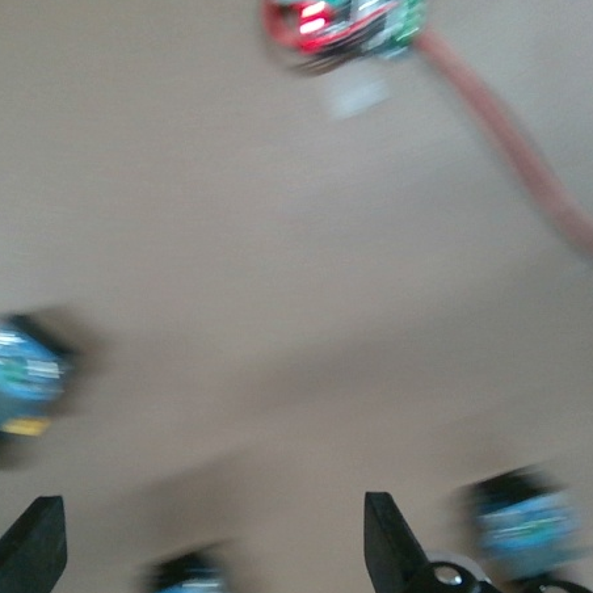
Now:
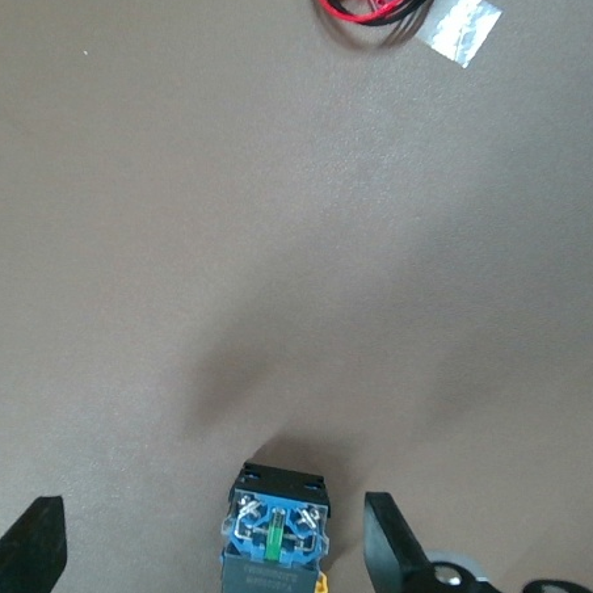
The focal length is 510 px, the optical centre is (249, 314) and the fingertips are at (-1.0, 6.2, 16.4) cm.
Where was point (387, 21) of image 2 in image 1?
[308, 54]
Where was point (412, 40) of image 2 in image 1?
[319, 78]
